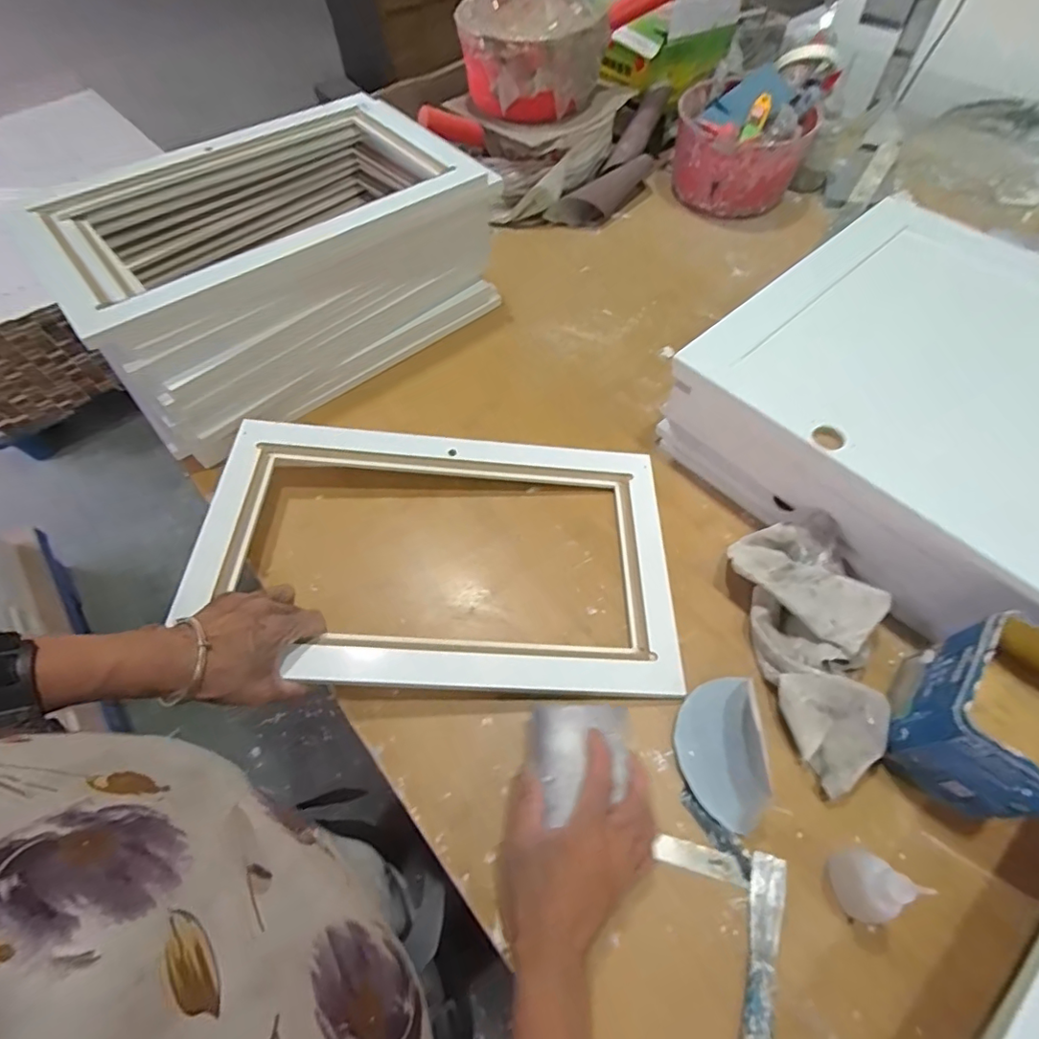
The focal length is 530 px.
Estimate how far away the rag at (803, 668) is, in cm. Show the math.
Edges: (772, 524), (881, 758)
Real size ≈ 22.1 cm
Apparent size = sqrt((881 - 772)^2 + (758 - 524)^2) = 258 px
Depth = focal length * real size / apparent size = 530 * 22.1 / 258 = 45.4 cm
